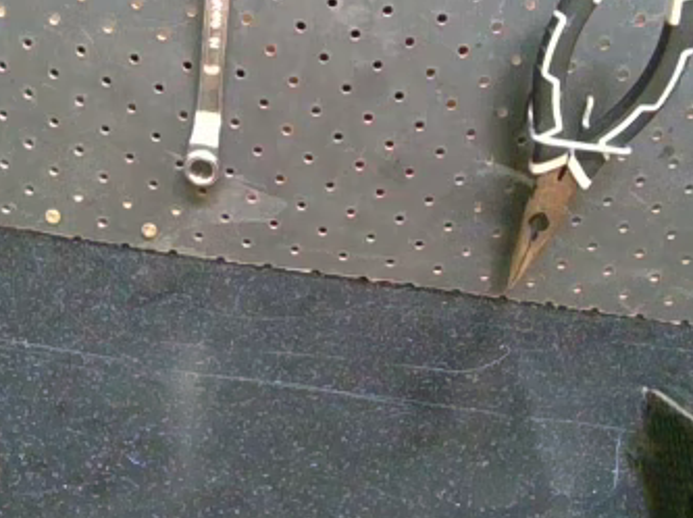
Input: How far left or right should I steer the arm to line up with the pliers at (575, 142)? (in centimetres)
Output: 11.1 cm right
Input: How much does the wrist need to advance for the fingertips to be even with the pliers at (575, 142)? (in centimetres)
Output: 21.5 cm
